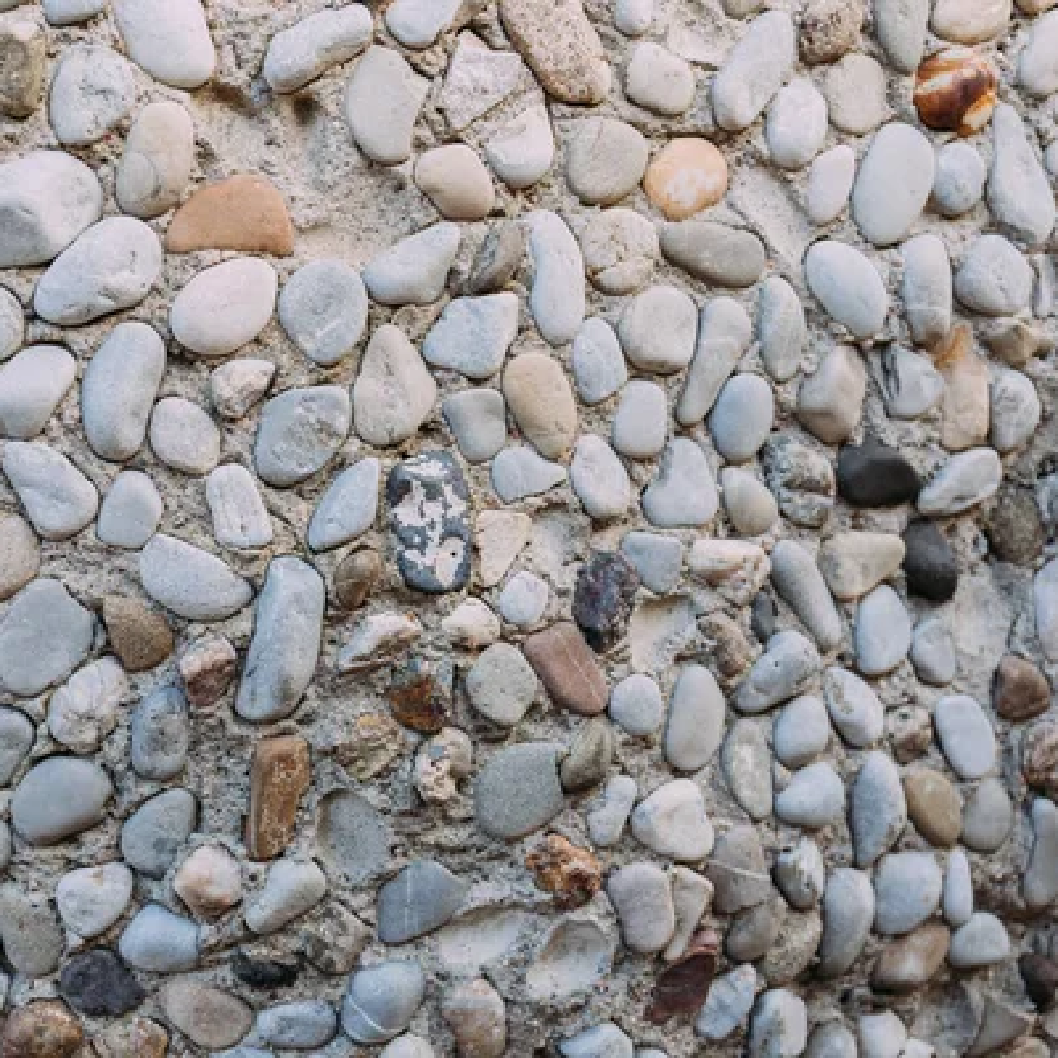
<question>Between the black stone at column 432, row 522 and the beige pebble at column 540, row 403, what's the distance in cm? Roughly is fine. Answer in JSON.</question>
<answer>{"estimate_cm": 7}</answer>
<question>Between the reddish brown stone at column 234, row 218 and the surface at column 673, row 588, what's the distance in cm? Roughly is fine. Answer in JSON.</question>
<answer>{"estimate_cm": 24}</answer>
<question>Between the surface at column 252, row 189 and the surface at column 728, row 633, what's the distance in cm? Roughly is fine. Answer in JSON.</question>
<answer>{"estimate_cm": 27}</answer>
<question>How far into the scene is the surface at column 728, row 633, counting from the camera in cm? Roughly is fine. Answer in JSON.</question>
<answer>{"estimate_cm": 120}</answer>
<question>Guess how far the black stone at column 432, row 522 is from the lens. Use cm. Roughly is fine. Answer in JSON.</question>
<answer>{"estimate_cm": 115}</answer>
